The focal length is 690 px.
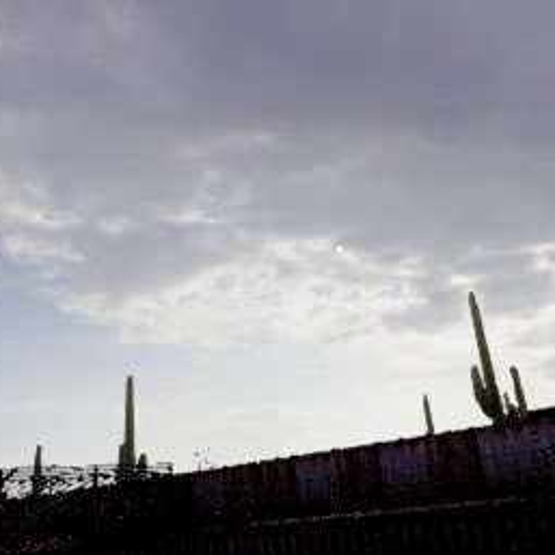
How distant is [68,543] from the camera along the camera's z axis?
97.5 feet

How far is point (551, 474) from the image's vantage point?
21.5 m

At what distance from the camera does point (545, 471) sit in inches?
940

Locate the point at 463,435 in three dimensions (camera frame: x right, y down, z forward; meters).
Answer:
(6.60, 5.22, 25.82)

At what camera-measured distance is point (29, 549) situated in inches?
1040

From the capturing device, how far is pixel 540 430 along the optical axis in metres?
24.1

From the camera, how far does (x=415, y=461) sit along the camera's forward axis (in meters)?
26.8

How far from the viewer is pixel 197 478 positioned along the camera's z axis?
3352cm

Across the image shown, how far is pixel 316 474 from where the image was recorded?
29538 mm

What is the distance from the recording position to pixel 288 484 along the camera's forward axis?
30335 millimetres
